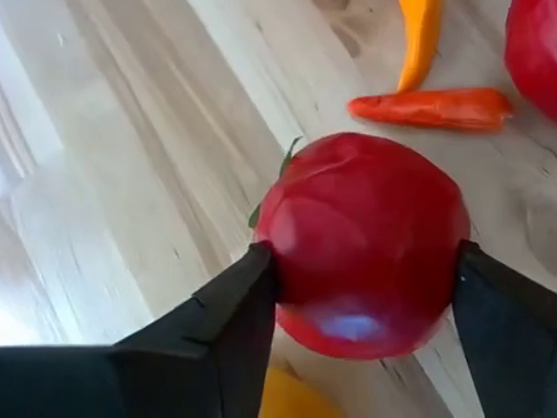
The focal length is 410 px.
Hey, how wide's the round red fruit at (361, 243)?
5.0 cm.
